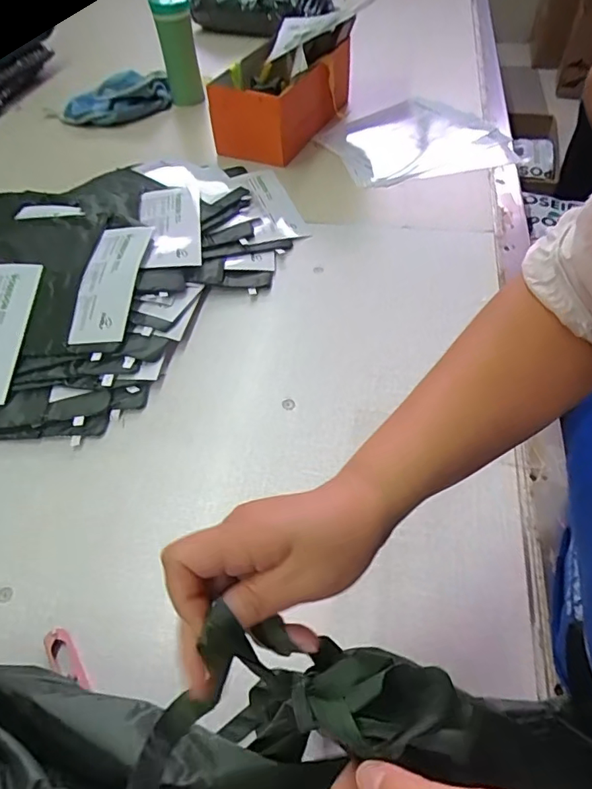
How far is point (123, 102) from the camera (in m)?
0.910
